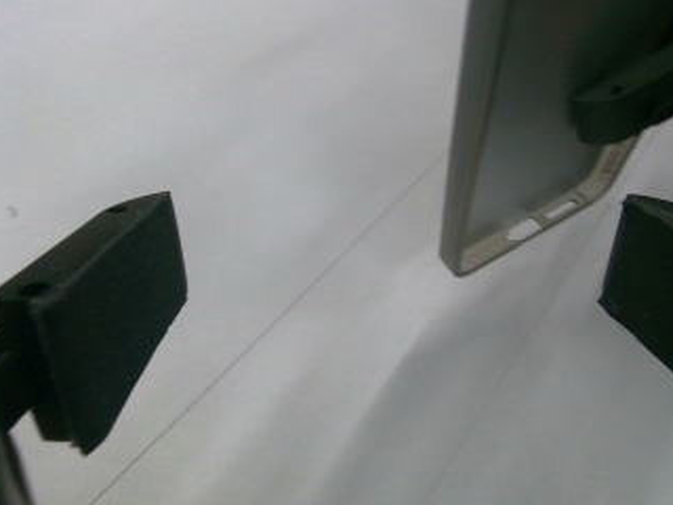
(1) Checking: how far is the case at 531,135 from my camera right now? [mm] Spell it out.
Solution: One hundred forty-two millimetres.
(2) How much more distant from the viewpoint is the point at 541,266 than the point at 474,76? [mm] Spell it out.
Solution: One hundred eighteen millimetres.
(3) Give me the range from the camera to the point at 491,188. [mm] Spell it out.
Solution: One hundred fifty-one millimetres.
